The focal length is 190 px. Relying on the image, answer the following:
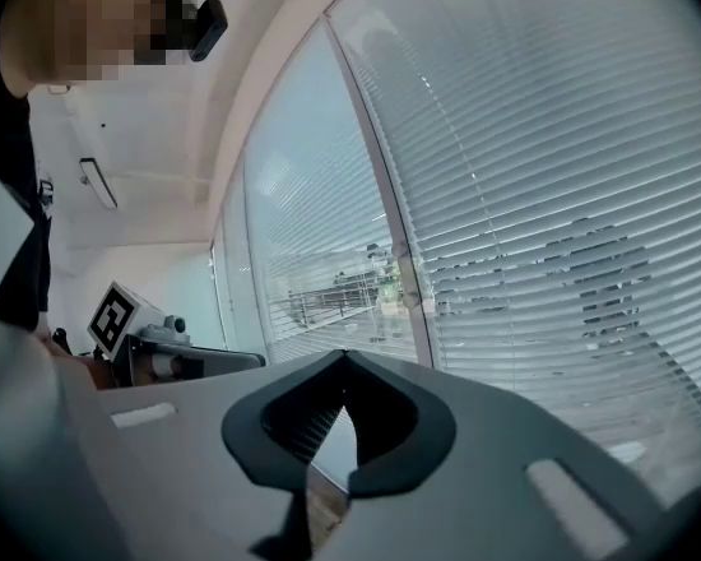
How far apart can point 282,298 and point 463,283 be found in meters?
0.875

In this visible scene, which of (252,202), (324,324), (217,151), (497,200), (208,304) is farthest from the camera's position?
(208,304)

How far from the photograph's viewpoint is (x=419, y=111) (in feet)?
1.108

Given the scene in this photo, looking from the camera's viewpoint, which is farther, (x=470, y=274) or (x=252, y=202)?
(x=252, y=202)

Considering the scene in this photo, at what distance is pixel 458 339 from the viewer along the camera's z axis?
37.8 cm

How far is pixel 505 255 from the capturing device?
11.57 inches

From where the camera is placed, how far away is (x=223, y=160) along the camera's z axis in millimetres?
1871

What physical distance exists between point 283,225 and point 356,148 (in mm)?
531

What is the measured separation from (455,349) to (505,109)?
1.646 ft

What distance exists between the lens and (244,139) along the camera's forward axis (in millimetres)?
1260

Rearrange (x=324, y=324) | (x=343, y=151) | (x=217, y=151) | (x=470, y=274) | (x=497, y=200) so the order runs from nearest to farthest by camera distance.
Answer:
1. (x=497, y=200)
2. (x=470, y=274)
3. (x=343, y=151)
4. (x=324, y=324)
5. (x=217, y=151)

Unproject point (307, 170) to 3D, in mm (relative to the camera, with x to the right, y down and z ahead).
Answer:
(-171, -433, 679)

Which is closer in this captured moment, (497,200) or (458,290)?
(497,200)

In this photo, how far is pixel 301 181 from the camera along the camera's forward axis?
2.370 ft

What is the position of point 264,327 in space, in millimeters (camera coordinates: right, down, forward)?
(-591, 329, 1267)

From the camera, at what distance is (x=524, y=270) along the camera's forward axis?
274mm

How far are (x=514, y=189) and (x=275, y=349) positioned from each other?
4.523 feet

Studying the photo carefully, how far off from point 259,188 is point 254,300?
2.557 feet

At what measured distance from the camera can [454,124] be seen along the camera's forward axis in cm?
29.8

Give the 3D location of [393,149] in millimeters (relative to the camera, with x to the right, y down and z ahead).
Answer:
(106, -319, 404)

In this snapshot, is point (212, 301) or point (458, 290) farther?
point (212, 301)

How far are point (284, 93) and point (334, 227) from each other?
91.5cm

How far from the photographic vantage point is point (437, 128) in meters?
0.324
